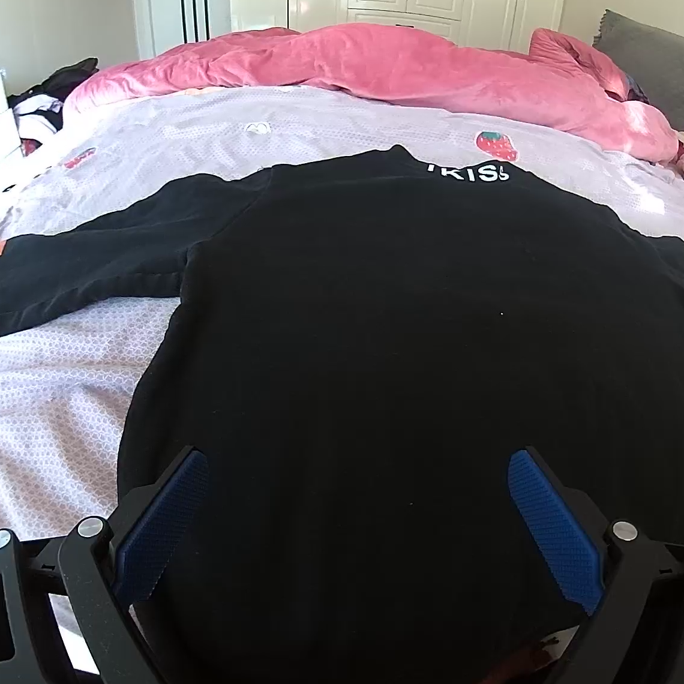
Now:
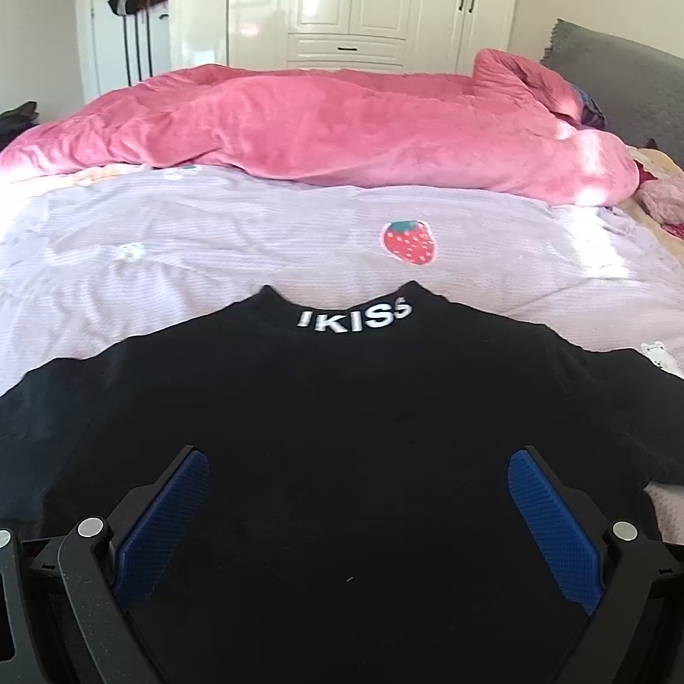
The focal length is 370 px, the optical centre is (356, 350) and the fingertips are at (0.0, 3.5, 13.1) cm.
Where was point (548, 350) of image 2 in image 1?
[611, 222]
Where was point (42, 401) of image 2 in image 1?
[187, 198]
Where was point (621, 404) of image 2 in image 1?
[671, 263]
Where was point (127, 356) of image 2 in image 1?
[276, 175]
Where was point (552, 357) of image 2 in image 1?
[617, 222]
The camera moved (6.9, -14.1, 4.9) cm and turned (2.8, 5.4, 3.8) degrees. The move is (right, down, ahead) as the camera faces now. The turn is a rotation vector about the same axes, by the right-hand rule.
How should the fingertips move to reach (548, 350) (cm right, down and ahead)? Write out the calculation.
Match in image 1: (611, 222)
Lens distortion: too large to triangulate
Estimated depth ≈ 28.2 cm
Right of the camera ≈ 16.2 cm
Down from the camera ≈ 0.0 cm
From the fingertips = (right, down, depth) - fingertips = (16.2, 0.0, 28.2) - (0.0, 3.5, 13.1) = (16.2, -3.5, 15.1) cm
Between the fingers? no
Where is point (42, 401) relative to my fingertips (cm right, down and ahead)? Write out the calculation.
Match in image 1: (187, 198)
Lens distortion: too large to triangulate
Estimated depth ≈ 20.5 cm
Right of the camera ≈ -23.9 cm
Down from the camera ≈ 3.8 cm
From the fingertips = (right, down, depth) - fingertips = (-23.9, 3.8, 20.5) - (0.0, 3.5, 13.1) = (-23.9, 0.3, 7.4) cm
Between the fingers? no
